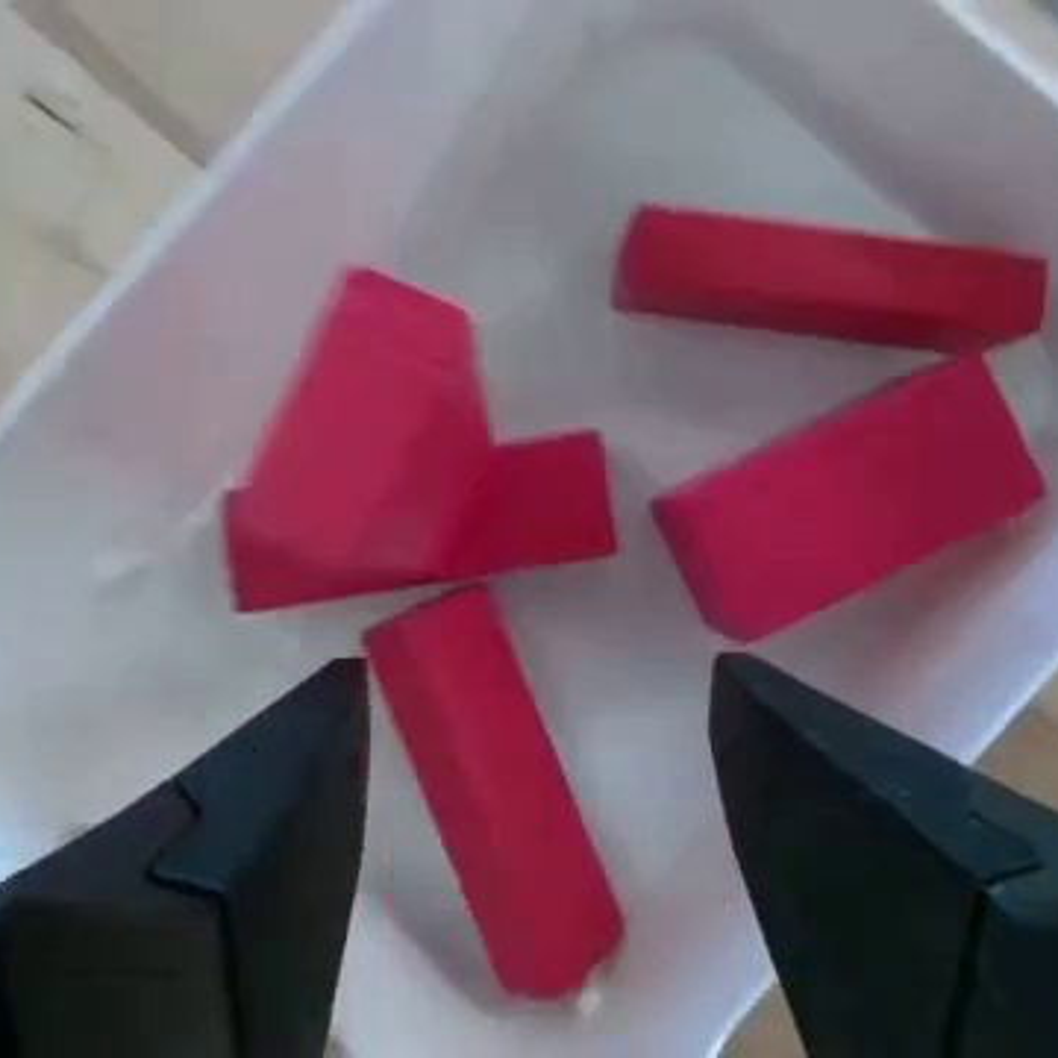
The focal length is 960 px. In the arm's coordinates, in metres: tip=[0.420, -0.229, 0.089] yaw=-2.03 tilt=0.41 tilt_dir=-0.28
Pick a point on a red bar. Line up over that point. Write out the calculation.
Red bar: pixel (712, 265)
Where the gripper would land: (541, 642)
Offset right in the image ≈ 0.031 m
Offset up in the image ≈ 0.071 m
Image right, in the arm's axes = (cos(yaw), sin(yaw)) = (cos(-2.03), sin(-2.03)) = (-0.443, -0.896)
Image up, in the arm's axes = (-sin(yaw), cos(yaw)) = (0.896, -0.443)
Move = offset right * image right + offset up * image up = 0.031 * (-0.443, -0.896) + 0.071 * (0.896, -0.443) = (0.050, -0.059) m
Target = tip + move = (0.420, -0.229) + (0.050, -0.059) = (0.470, -0.288) m
Length of the move = sqrt(0.050^2 + (-0.059)^2) = 0.077 m
Already lined up (within 0.02 m)? 0.077 >= 0.02, so no
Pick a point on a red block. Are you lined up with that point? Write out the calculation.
Red block: pixel (445, 659)
Where the gripper would land: (541, 642)
Offset right in the image ≈ -0.018 m
Offset up in the image ≈ -0.002 m
Image right, in the arm's axes = (cos(yaw), sin(yaw)) = (cos(-2.03), sin(-2.03)) = (-0.443, -0.896)
Image up, in the arm's axes = (-sin(yaw), cos(yaw)) = (0.896, -0.443)
Move = offset right * image right + offset up * image up = -0.018 * (-0.443, -0.896) + (-0.002) * (0.896, -0.443) = (0.006, 0.017) m
Target = tip + move = (0.420, -0.229) + (0.006, 0.017) = (0.426, -0.212) m
Length of the move = sqrt(0.006^2 + 0.017^2) = 0.018 m
Lined up (within 0.02 m)? 0.018 < 0.02, so yes
